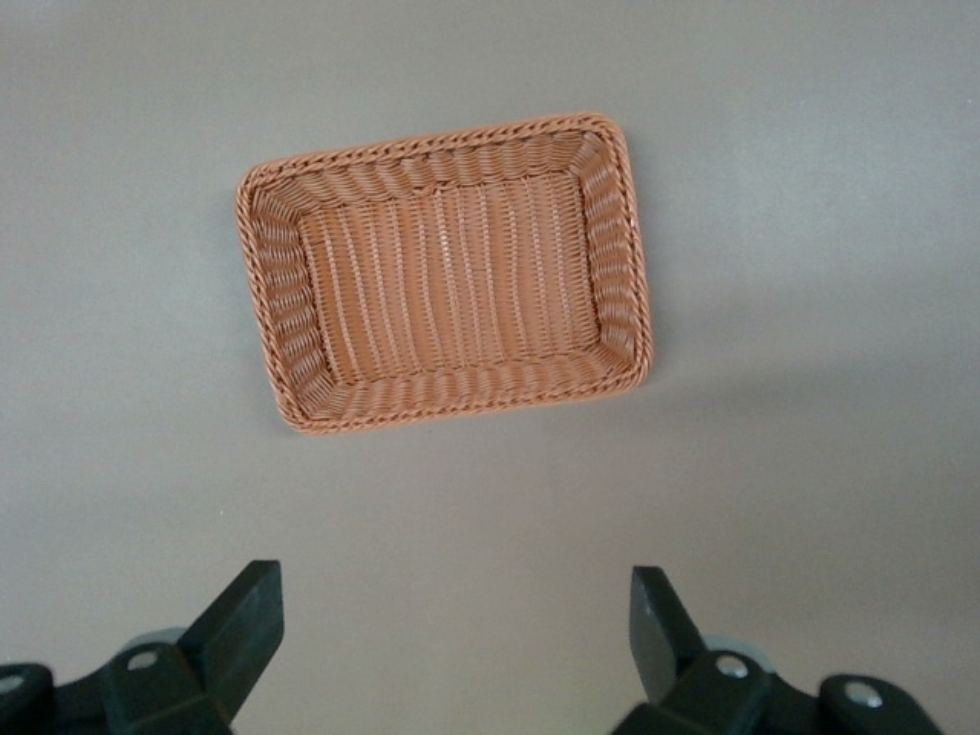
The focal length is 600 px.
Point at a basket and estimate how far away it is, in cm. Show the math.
Location: (450, 274)
Opposite edges: (254, 305), (641, 246)
Span in the image = sqrt((641 - 254)**2 + (305 - 246)**2) = 391 px
Actual span ~ 34.5 cm
Distance from the camera = focal length * actual span / span in the image = 600 * 34.5 / 391 = 52.9 cm
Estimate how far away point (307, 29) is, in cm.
54.9
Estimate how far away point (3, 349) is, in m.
0.597
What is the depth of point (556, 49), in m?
0.549
